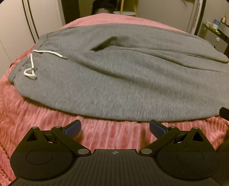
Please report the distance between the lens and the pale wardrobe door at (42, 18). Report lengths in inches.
30.8 inches

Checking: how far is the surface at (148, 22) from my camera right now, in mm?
473 millimetres

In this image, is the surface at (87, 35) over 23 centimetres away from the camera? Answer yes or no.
yes

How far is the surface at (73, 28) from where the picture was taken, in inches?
16.7 inches

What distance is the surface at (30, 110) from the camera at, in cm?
18.3 centimetres

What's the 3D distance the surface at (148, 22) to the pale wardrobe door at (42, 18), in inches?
45.8 inches

